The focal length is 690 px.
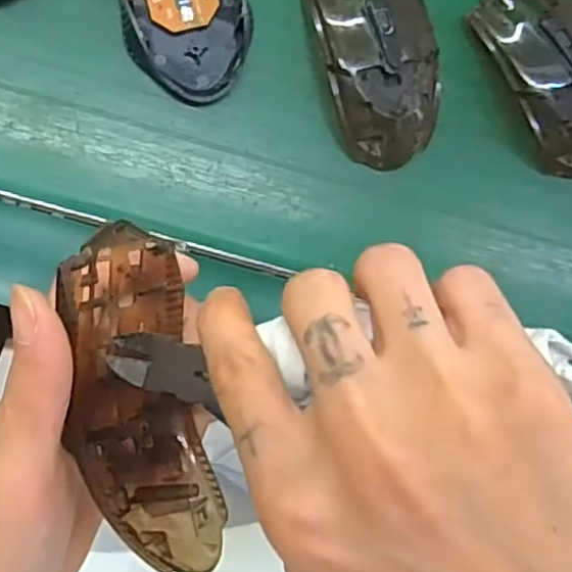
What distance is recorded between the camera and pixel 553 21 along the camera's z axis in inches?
14.51

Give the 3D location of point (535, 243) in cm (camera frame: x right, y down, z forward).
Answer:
(13.3, -2.5, 39.2)

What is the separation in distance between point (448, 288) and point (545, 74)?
21.9 cm

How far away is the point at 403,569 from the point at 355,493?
19 millimetres

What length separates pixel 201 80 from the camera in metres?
0.347

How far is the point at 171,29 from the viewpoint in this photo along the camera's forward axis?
0.340m

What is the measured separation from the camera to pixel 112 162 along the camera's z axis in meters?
0.341

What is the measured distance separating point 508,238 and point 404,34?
0.409ft

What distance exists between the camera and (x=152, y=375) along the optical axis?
228 millimetres

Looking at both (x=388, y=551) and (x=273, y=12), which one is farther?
(x=273, y=12)

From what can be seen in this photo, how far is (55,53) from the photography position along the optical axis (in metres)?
0.334

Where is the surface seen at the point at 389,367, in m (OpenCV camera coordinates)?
(0.025, 0.019, 0.178)

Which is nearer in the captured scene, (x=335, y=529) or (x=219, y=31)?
(x=335, y=529)

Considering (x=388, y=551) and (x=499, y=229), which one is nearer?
(x=388, y=551)

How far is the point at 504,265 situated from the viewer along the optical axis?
388mm

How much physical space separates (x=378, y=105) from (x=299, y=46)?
0.178 feet

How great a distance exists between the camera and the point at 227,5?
1.143ft

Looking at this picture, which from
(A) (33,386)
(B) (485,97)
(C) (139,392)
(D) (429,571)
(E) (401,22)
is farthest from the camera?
(B) (485,97)

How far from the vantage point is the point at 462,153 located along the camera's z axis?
1.246ft

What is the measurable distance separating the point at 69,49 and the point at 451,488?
0.281 metres

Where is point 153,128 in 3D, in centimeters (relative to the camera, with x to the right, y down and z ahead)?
(-6.9, -8.2, 34.5)

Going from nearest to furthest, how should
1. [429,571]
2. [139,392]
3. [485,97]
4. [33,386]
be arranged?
[429,571]
[33,386]
[139,392]
[485,97]

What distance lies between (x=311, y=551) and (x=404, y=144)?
0.791 ft
